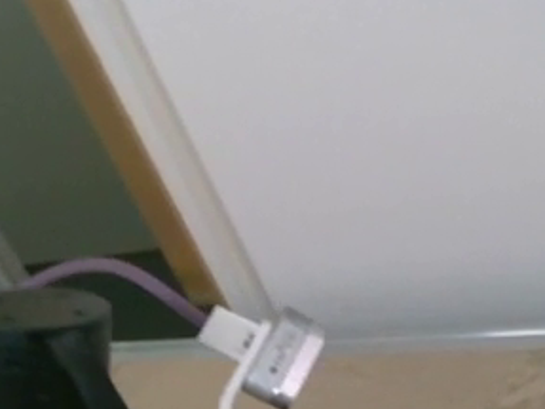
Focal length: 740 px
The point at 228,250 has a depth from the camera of 0.880 m.
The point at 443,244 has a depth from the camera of 0.738 m.
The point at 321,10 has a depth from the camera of 0.665 m.
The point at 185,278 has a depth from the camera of 0.948 m.
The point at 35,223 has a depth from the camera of 3.457 m.
